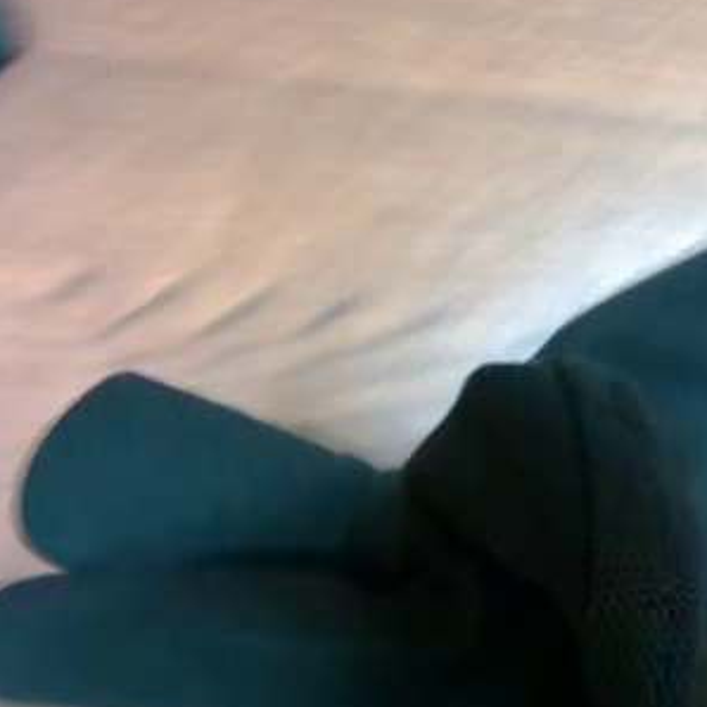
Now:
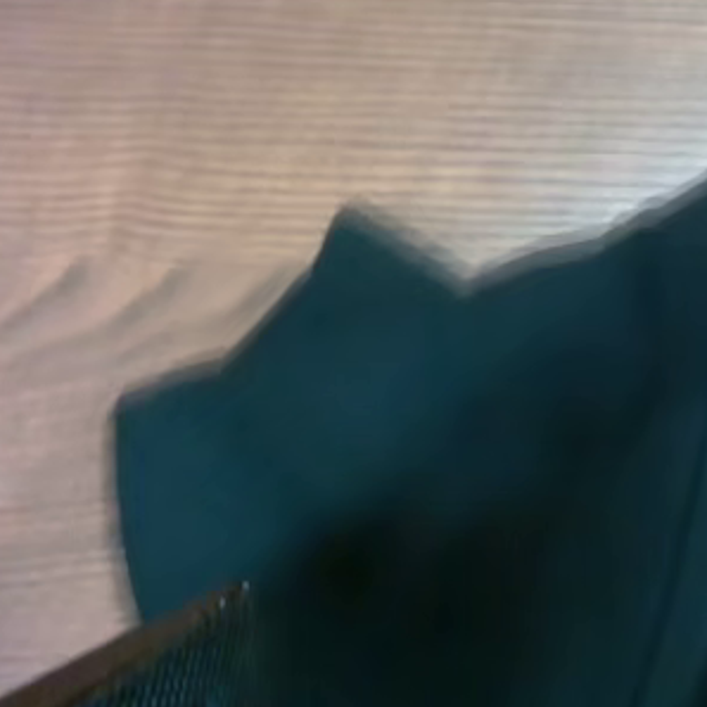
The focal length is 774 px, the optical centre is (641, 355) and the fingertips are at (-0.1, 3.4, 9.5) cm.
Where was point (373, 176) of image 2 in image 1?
[425, 235]
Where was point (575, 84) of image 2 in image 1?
[587, 179]
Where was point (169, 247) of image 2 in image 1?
[254, 277]
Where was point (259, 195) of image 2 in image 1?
[333, 242]
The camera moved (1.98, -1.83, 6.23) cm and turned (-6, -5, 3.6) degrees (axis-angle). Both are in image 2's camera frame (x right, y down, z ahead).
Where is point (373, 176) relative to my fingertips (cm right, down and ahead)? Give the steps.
Match in image 1: (425, 235)
Lens distortion: small
Corrected for the turn = (425, 235) rotated by (6, 5, -3.6) degrees = (483, 166)
Parallax in x = 483 − 373 = 110 px
Pixels from centre = 483 − 641 = -158 px
Depth = (focal length × move right − pixels from centre × move ahead) / parallax = (774 × 1.98 − (-158) × 6.23) / 110 = (1532.52 − (-984.34)) / 110 = 2516.86 / 110 = 22.9 cm
Right of the camera = (x − centre x) × depth / focal length = (373 − 641) × 22.9 / 774 = -7.9 cm
Down from the camera = (y − centre y) × depth / focal length = (176 − 355) × 22.9 / 774 = -5.3 cm
Offset = (right, down, depth) − fingertips = (-7.9, -5.3, 22.9) − (-0.1, 3.4, 9.5) = (-7.8, -8.7, 13.4) cm
Between the fingers? no
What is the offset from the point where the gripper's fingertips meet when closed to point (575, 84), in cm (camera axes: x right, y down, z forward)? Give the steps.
Match in image 1: (587, 179)
Lens distortion: small
Corrected for the turn = (587, 179) rotated by (6, 5, -3.6) degrees = (640, 94)
Parallax in x = 640 − 575 = 65 px
Pixels from centre = 640 − 641 = -1 px
Depth = (focal length × move right − pixels from centre × move ahead) / parallax = (774 × 1.98 − (-1) × 6.23) / 65 = (1532.52 − (-6.23)) / 65 = 1538.75 / 65 = 23.7 cm
Right of the camera = (x − centre x) × depth / focal length = (575 − 641) × 23.7 / 774 = -2.0 cm
Down from the camera = (y − centre y) × depth / focal length = (84 − 355) × 23.7 / 774 = -8.3 cm
Offset = (right, down, depth) − fingertips = (-2.0, -8.3, 23.7) − (-0.1, 3.4, 9.5) = (-1.9, -11.7, 14.2) cm
Between the fingers? no
